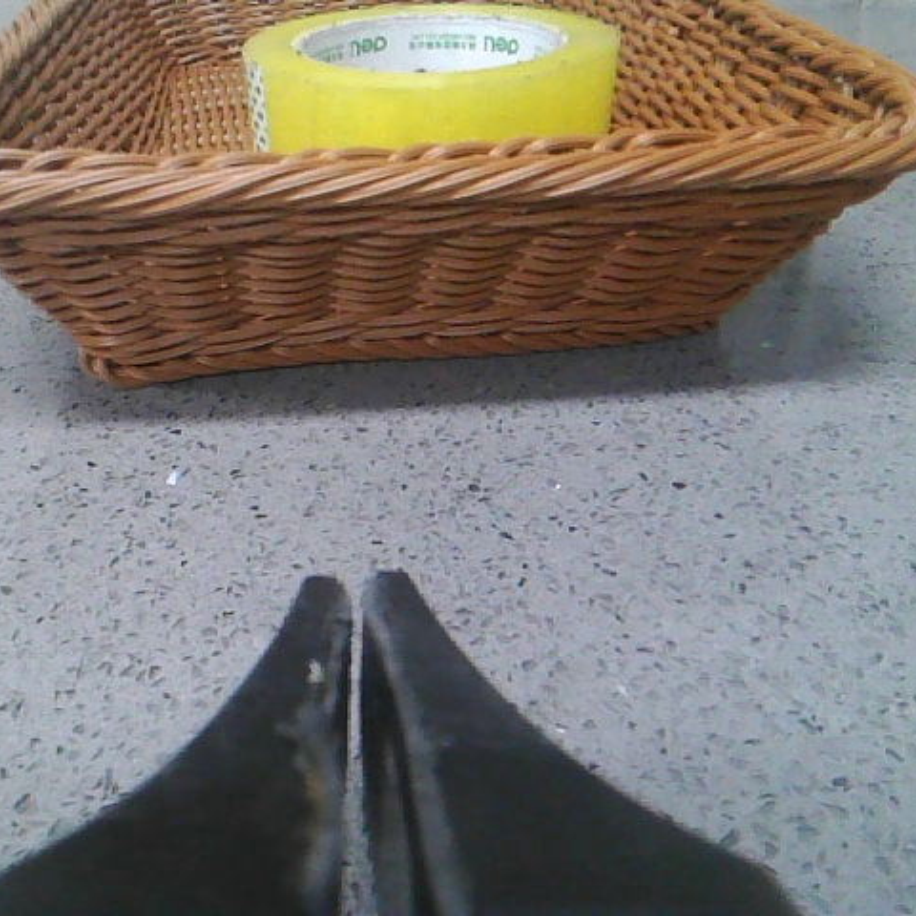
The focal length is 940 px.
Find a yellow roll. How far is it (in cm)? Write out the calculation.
Position in the image: (399, 75)
Endpoints: (248, 83), (614, 63)
Apparent span = √((614 − 248)² + (83 − 63)²) = 367 px
Real span ≈ 10.2 cm
Depth = focal length × real span ÷ apparent span = 940 × 10.2 ÷ 367 = 26.1 cm
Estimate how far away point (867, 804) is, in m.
0.146
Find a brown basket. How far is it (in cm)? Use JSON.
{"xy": [350, 271], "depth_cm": 21.7}
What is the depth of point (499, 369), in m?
0.252
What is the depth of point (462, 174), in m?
0.191
